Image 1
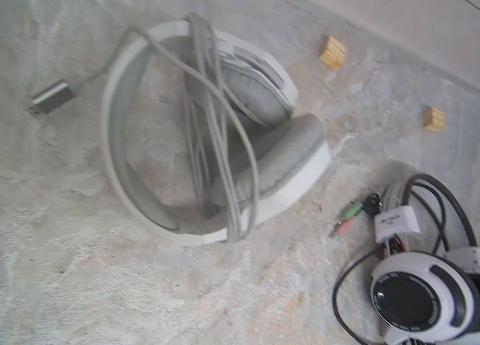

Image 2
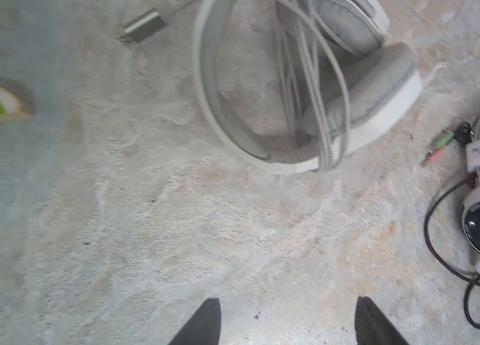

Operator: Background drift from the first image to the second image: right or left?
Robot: Right
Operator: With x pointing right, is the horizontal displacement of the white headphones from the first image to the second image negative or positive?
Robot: Positive
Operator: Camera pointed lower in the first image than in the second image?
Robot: No
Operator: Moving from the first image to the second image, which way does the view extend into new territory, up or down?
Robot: Down
